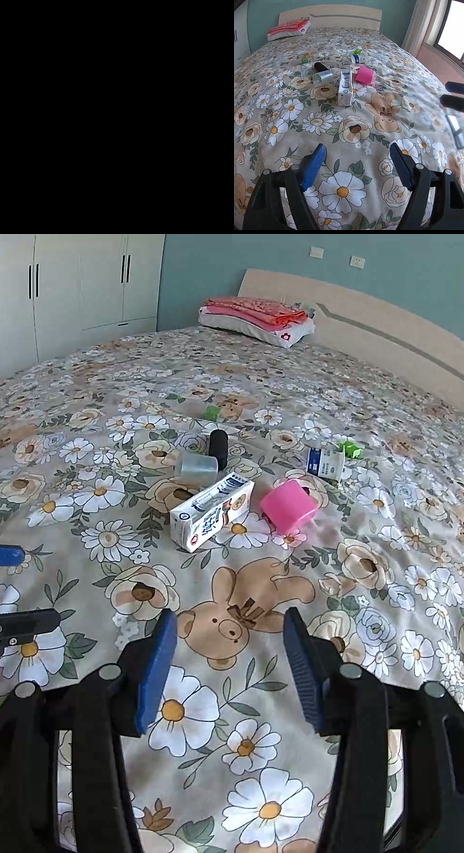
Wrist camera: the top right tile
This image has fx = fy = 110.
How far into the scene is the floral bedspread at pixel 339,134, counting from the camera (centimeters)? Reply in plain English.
The camera is separated from the floral bedspread at pixel 339,134 by 23.2 centimeters.
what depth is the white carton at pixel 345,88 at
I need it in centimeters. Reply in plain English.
Seen from the camera, the white carton at pixel 345,88 lies at a depth of 27.4 centimeters.
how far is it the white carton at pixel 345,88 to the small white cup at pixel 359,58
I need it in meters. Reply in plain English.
The distance separating the white carton at pixel 345,88 and the small white cup at pixel 359,58 is roughly 0.249 meters.
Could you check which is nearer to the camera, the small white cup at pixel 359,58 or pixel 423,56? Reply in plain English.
Looking at the small white cup at pixel 359,58 and pixel 423,56, what sits nearer the lens is the small white cup at pixel 359,58.
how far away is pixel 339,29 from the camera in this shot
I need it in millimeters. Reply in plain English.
From the viewpoint of this photo, pixel 339,29 is 1216 millimeters away.
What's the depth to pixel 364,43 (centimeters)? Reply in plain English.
The estimated depth of pixel 364,43 from the camera is 78.1 centimeters.
